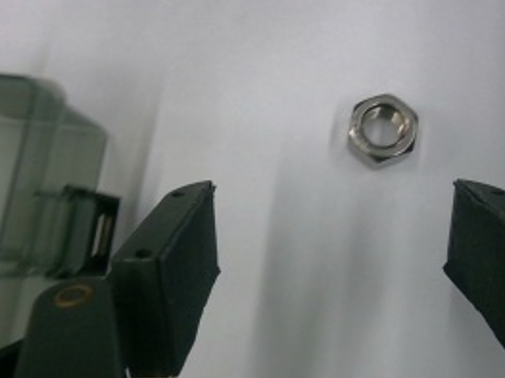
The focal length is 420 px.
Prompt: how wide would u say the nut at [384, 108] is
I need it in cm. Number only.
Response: 2.1

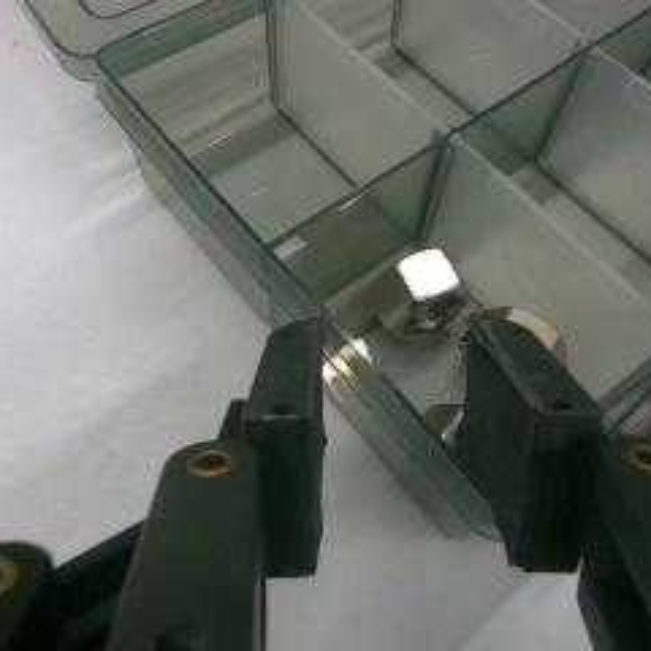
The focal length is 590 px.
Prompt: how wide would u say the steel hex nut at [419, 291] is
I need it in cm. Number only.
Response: 2.0

